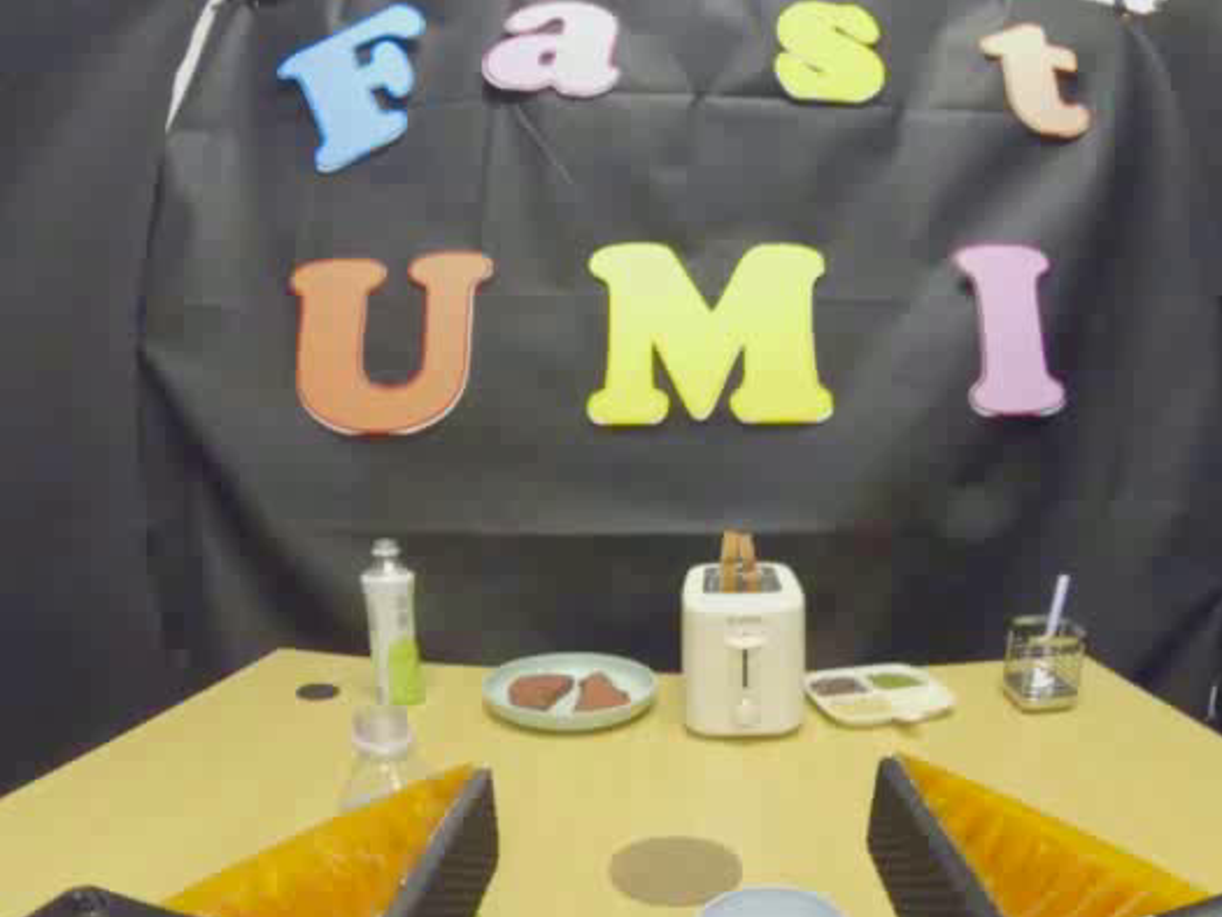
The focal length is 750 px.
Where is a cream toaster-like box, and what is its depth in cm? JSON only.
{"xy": [734, 622], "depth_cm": 71.5}
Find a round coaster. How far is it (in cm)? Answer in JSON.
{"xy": [673, 866], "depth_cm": 45.5}
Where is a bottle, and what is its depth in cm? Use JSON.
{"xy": [394, 587], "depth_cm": 77.9}
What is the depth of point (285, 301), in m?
1.015
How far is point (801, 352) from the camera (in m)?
1.049
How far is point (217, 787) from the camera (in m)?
0.491
